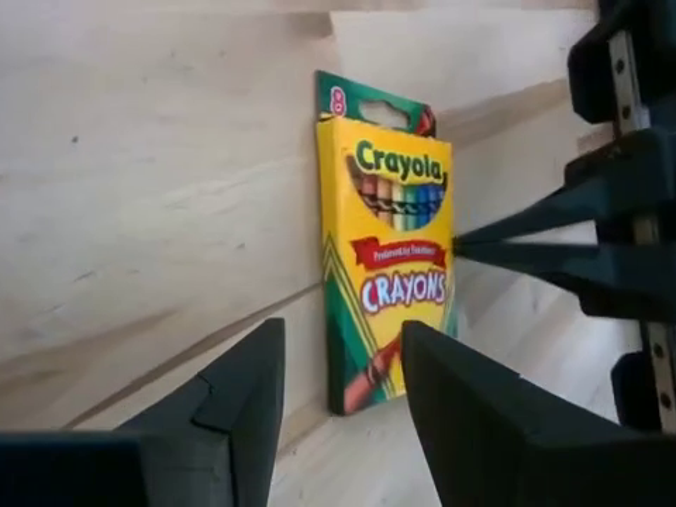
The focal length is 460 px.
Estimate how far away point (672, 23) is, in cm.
16.9
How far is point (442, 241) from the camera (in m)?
0.185
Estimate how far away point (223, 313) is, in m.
0.129
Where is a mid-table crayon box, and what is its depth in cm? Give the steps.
Position in the image: (385, 164)
Edges: (381, 92), (395, 396)
Size in the image = √((395 − 381)² + (396 − 92)²) = 304 px
Actual size ≈ 11.5 cm
Distance = focal length × actual size ÷ size in the image = 460 × 11.5 ÷ 304 = 17.4 cm
